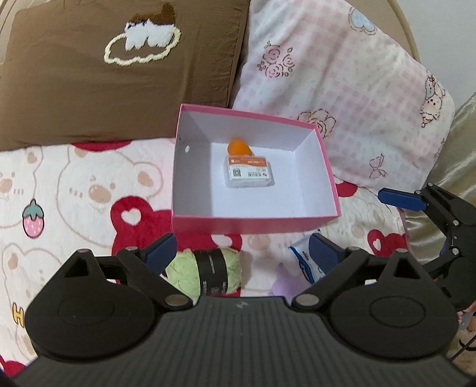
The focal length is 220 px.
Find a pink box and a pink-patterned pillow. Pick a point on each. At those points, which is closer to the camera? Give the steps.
Pink box: at (301, 200), depth ≈ 48.4 cm
Pink-patterned pillow: at (318, 63), depth ≈ 36.6 cm
Depths: 36.6 < 48.4
Closer to the camera: pink-patterned pillow
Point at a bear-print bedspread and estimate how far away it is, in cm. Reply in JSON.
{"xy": [103, 198], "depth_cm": 35.0}
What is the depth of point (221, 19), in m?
0.314
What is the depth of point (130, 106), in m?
0.368
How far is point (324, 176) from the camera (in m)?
0.420
